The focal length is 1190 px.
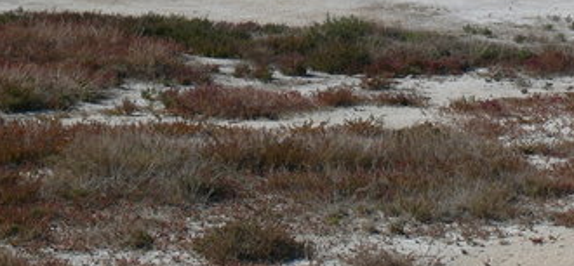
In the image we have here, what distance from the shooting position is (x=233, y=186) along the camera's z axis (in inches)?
424

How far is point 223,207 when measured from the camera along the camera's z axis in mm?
10167

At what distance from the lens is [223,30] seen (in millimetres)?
23243

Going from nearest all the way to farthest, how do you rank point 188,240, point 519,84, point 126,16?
point 188,240 < point 519,84 < point 126,16

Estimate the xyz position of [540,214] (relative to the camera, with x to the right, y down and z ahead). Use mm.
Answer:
(2153, 696, 10003)

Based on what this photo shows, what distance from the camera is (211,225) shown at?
9.58 meters

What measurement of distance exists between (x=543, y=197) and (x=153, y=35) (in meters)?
12.9

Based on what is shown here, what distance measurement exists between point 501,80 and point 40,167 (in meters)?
9.72

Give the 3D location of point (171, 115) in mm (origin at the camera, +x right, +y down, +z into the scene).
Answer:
(-1457, -220, 15053)

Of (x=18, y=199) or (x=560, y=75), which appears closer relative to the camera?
(x=18, y=199)

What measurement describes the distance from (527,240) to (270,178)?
2678 mm

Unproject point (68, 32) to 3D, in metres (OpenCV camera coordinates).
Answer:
(-3.81, -1.76, 20.95)

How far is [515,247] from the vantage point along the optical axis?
908cm

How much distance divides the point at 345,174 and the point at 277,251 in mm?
2313

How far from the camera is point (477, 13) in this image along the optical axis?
1154 inches

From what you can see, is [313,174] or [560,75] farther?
[560,75]

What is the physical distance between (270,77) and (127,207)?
9.00 m

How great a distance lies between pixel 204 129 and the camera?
43.2ft

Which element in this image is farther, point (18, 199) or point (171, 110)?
point (171, 110)

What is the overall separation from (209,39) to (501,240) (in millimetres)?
13311

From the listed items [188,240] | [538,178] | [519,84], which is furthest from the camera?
[519,84]

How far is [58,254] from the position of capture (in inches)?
341

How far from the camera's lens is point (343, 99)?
16264 mm
